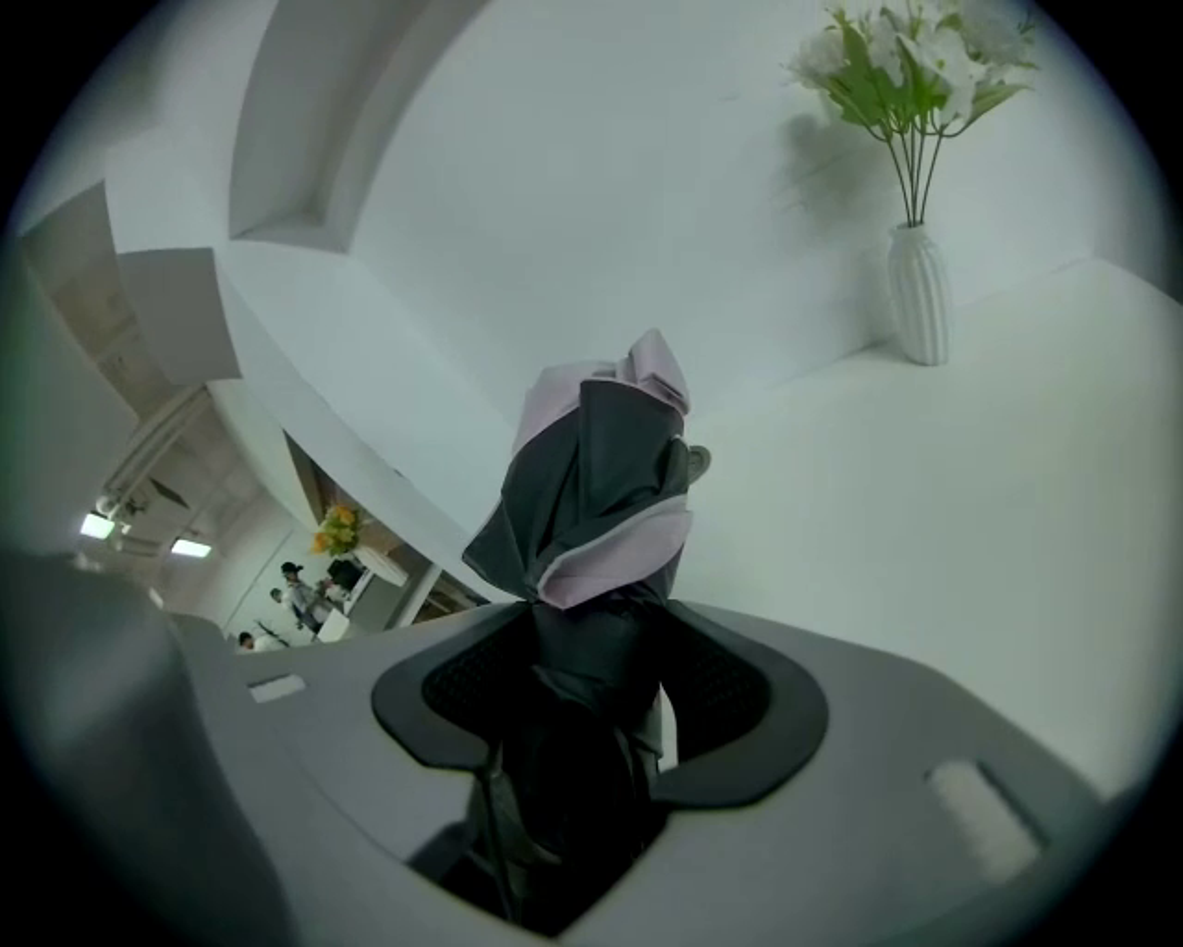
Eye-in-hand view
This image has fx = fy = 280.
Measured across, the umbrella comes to 0.075 m.
